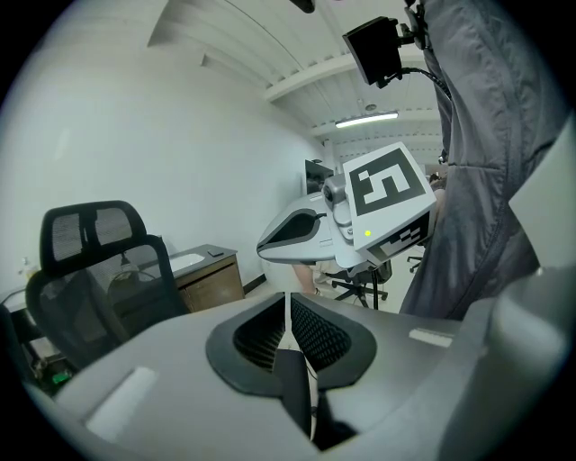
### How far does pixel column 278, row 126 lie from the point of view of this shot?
2.08 meters

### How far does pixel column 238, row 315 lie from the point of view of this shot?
0.07 meters

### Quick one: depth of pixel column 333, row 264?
1.18 meters

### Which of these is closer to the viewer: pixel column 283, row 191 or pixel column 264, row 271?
Pixel column 264, row 271

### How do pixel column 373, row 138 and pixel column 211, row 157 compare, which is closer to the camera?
Pixel column 211, row 157

